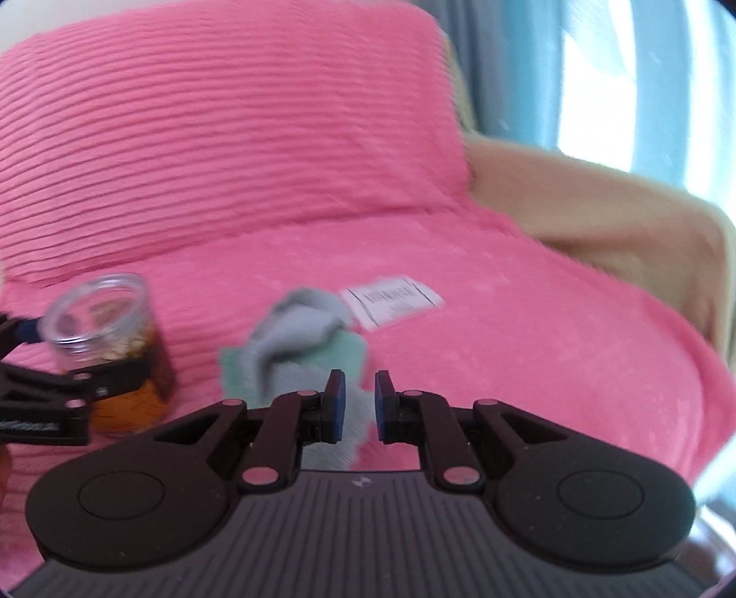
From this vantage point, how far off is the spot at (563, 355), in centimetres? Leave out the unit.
29
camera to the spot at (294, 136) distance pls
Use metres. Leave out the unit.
0.54
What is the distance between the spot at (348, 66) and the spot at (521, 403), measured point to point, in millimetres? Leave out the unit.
632
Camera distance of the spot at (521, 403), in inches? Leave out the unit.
10
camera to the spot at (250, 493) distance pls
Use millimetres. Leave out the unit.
57
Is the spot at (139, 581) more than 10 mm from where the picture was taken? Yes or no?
yes
